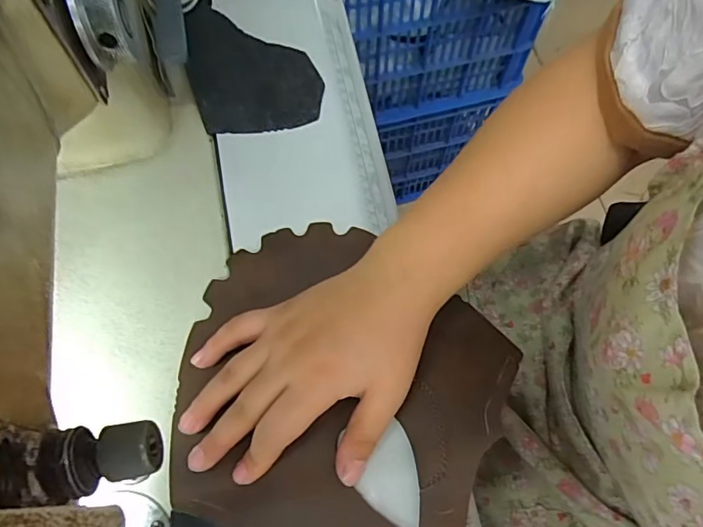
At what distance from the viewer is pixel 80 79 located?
23.9 cm

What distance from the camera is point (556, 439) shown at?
0.429m

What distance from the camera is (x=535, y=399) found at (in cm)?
43.4

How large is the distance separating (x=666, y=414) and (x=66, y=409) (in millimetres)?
329

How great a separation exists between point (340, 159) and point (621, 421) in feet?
0.844

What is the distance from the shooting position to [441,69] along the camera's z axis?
86.6 centimetres

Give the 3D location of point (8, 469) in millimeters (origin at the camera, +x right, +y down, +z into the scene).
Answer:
(-105, 64, 151)

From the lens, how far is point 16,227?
0.190 metres

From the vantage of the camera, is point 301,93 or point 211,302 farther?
point 301,93

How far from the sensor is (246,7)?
0.434 metres

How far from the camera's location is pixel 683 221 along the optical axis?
223 millimetres

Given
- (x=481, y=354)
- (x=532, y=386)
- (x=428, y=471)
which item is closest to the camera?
(x=428, y=471)

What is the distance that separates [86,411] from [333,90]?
0.287 meters

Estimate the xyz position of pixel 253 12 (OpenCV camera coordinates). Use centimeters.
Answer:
(-7.5, -19.2, 43.1)

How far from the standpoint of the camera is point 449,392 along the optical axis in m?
0.298

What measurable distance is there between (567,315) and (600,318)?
0.470ft

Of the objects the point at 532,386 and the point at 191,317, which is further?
the point at 532,386

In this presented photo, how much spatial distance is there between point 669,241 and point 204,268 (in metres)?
0.270

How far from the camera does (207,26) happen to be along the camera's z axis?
0.425 m

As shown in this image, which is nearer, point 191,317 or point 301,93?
point 191,317

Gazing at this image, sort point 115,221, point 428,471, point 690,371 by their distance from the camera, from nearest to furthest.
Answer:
point 690,371 → point 428,471 → point 115,221

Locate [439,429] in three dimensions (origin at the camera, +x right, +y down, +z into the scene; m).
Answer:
(0.053, 0.101, 0.290)

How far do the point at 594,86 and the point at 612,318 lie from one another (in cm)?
14.0
